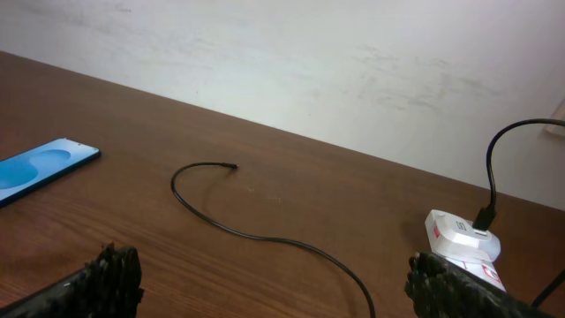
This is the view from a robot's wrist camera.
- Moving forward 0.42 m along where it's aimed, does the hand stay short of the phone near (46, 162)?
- No.
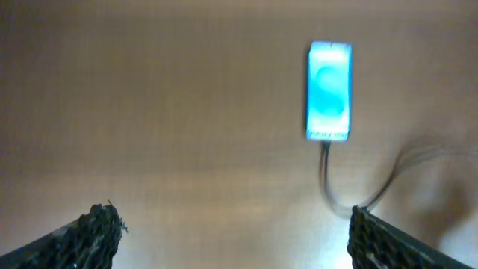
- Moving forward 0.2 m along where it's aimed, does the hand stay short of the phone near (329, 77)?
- Yes.
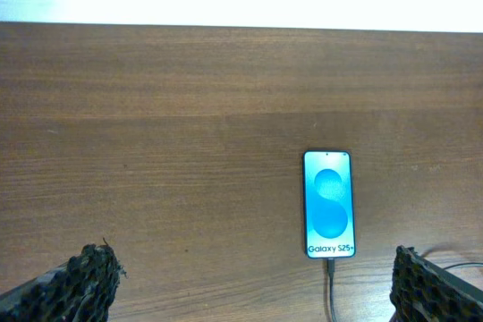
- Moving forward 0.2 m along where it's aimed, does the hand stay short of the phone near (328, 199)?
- Yes.
